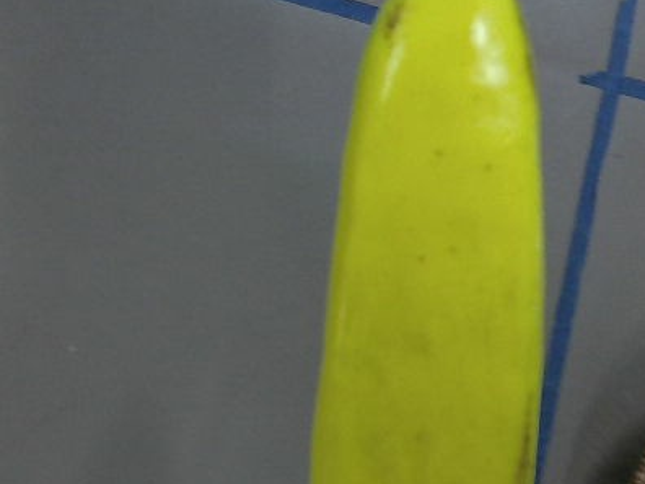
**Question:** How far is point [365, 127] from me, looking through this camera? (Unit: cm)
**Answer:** 11.5 cm

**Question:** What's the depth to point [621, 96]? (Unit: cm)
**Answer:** 39.7 cm

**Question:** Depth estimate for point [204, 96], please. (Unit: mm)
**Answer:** 378 mm

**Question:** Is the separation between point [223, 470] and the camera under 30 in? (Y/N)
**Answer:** Y

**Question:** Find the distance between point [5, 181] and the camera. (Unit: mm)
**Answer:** 365 mm

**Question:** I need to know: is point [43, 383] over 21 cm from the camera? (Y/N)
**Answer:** Y

